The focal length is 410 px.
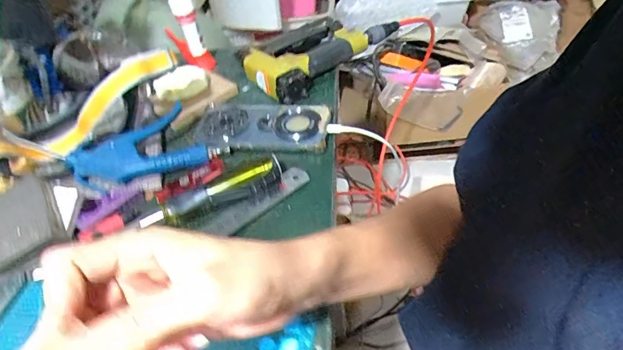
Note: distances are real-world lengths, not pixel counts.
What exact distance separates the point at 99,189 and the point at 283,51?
0.314 m

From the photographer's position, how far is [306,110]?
0.506m

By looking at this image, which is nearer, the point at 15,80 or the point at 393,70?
the point at 15,80

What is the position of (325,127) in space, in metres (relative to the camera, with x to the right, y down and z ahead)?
(0.017, -0.058, 0.498)

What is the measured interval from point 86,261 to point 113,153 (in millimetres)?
291

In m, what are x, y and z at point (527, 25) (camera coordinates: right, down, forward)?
(0.661, -0.458, 1.268)

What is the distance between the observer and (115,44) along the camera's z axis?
66.8cm

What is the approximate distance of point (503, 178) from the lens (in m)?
0.299

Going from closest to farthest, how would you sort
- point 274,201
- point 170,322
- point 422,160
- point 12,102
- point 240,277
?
point 170,322
point 240,277
point 274,201
point 12,102
point 422,160

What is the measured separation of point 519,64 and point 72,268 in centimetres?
137.4

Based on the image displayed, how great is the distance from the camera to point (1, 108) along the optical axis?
48.2 cm

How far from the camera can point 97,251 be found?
19.7 cm

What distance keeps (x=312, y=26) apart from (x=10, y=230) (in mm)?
472

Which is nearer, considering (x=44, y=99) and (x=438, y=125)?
(x=44, y=99)

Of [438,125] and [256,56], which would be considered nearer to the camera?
[256,56]

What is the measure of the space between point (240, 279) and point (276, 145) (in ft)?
0.969

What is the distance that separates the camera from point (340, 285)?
26.3 cm

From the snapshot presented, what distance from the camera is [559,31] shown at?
4.232ft

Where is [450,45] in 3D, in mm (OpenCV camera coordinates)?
(408, -378, 1212)

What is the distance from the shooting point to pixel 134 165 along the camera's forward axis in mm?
457

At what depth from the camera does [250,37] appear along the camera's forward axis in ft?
4.392

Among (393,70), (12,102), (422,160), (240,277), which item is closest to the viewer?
(240,277)

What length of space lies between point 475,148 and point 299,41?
15.34 inches
